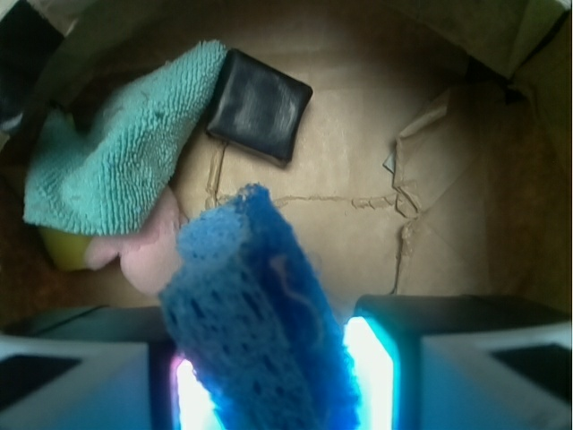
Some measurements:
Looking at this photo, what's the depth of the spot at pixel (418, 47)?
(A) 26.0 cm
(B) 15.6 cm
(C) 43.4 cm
(B) 15.6 cm

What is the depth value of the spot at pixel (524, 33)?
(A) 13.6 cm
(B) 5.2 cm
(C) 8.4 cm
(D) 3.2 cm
(C) 8.4 cm

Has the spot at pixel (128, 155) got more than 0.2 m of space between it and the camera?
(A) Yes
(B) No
(B) No

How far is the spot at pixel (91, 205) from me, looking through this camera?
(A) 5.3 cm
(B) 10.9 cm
(B) 10.9 cm

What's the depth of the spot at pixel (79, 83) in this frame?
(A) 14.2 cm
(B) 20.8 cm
(A) 14.2 cm

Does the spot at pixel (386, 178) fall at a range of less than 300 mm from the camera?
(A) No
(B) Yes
(B) Yes

